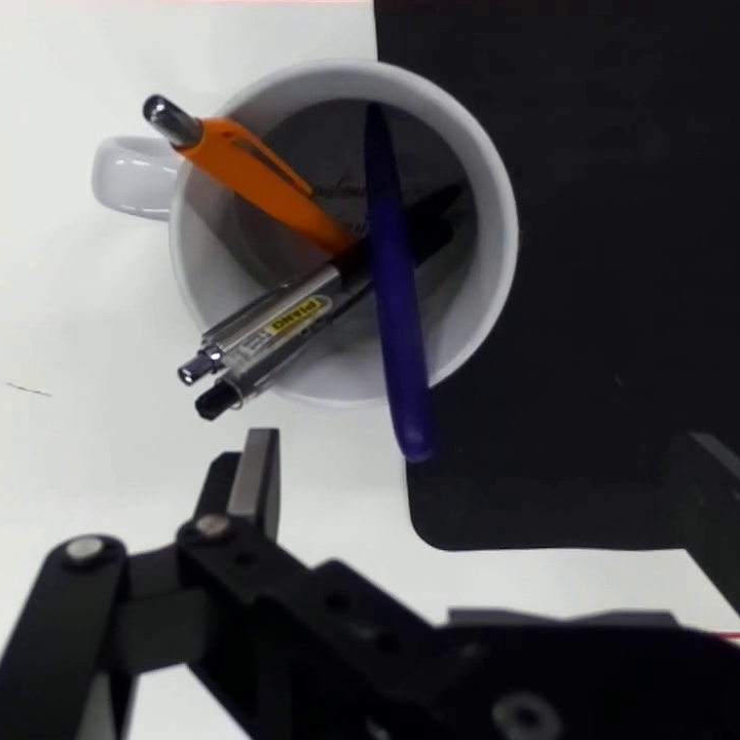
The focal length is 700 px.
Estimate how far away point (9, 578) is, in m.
0.34
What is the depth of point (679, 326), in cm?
27.2
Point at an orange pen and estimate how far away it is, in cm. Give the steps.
Pixel: (264, 180)
Edges: (235, 194), (269, 147)
Size in the image = sqrt((269 - 235)**2 + (194 - 147)**2) = 58 px
Actual size ~ 1.4 cm
Distance = focal length * actual size / size in the image = 700 * 1.4 / 58 = 16.9 cm
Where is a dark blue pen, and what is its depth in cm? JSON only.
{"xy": [400, 320], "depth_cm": 18.4}
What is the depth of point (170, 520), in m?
0.32
